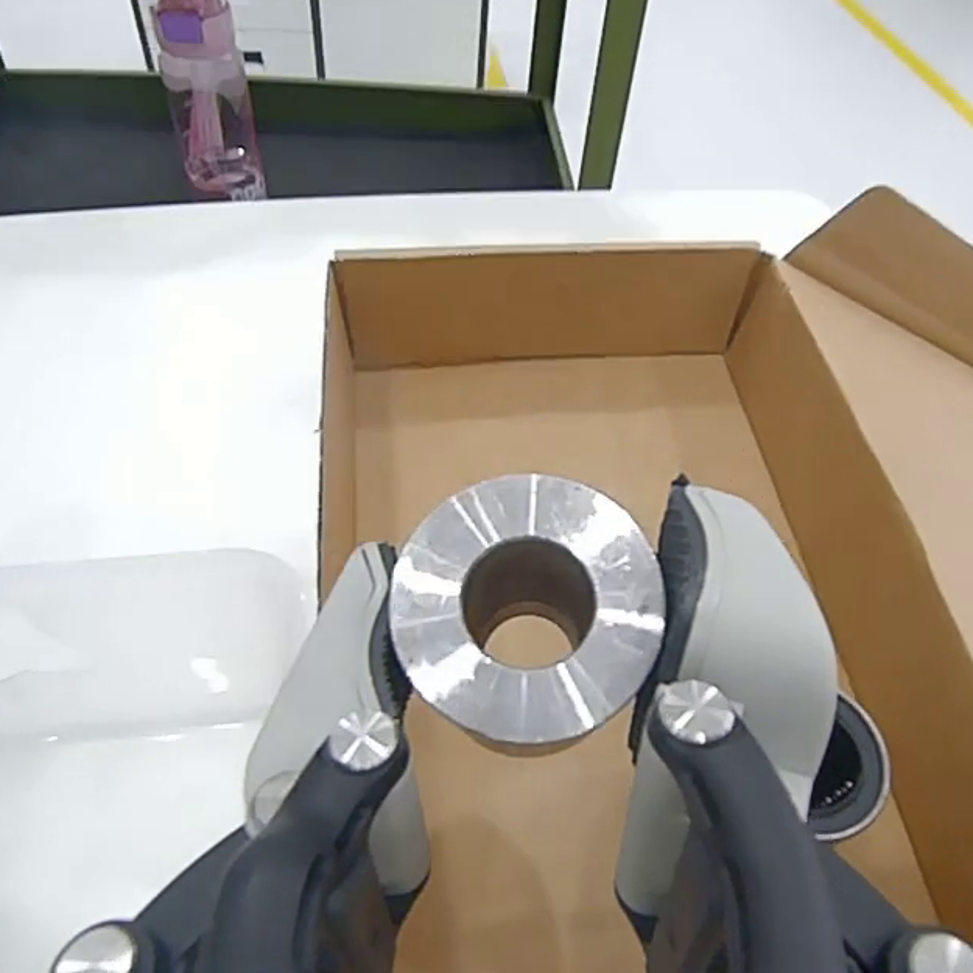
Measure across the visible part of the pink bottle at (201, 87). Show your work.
True span ≈ 7.0 cm
Edge pixels: (170, 95), (244, 77)
Span in the image = √((244 − 170)² + (95 − 77)²) = 76 px
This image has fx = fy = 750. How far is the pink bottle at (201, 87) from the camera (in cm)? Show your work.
Depth = focal length × true span ÷ span in the image = 750 × 7.0 ÷ 76 = 69.1 cm
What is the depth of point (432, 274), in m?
0.355
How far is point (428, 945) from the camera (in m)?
0.248
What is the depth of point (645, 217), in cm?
49.4
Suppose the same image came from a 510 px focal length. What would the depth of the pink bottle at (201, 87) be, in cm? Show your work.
Depth = focal length × true span ÷ span in the image = 510 × 7.0 ÷ 76 = 47.0 cm
